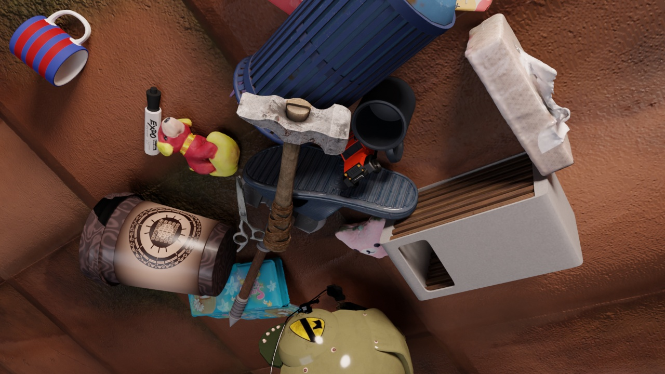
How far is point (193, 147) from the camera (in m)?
0.741
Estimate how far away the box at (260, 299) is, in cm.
95.1
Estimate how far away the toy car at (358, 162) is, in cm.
65.9
